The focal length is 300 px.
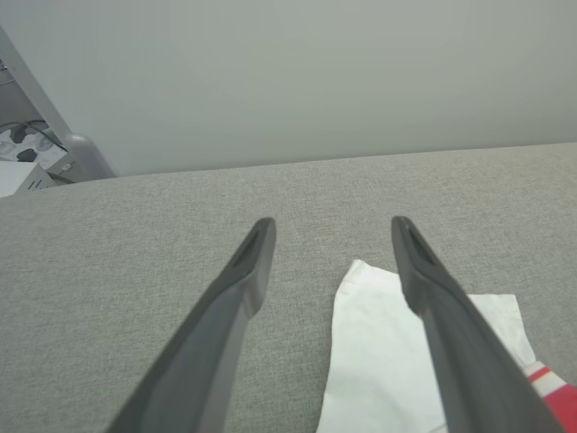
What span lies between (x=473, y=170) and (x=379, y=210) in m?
0.138

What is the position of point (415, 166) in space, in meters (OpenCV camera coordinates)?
(0.142, -0.056, 0.313)

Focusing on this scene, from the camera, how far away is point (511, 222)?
0.249 metres

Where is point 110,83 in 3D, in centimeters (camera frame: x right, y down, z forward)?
(-25.4, -19.1, 43.5)

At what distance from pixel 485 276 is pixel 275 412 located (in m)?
0.182

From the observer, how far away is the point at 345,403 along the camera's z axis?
172 millimetres

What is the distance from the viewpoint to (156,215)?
0.266m

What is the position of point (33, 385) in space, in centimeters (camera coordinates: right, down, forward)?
(-15.3, 10.2, 18.8)

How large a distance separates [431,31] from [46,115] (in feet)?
1.953

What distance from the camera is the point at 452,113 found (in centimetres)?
49.4

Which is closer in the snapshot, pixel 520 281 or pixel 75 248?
pixel 520 281

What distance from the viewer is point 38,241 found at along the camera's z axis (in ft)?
0.840

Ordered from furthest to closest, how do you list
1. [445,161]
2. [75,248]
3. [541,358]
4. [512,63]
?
[512,63], [445,161], [75,248], [541,358]

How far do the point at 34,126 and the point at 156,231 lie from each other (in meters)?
0.894

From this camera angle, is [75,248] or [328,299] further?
[75,248]

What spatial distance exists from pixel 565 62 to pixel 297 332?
0.611 metres

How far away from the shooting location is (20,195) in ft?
1.027

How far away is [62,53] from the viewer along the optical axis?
1.305 ft

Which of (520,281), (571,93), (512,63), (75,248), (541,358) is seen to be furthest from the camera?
(571,93)

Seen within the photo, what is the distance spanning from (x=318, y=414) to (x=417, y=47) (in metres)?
0.461

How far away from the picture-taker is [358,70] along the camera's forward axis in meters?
0.426

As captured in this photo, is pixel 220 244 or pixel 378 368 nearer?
pixel 378 368

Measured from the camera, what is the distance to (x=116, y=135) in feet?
1.686
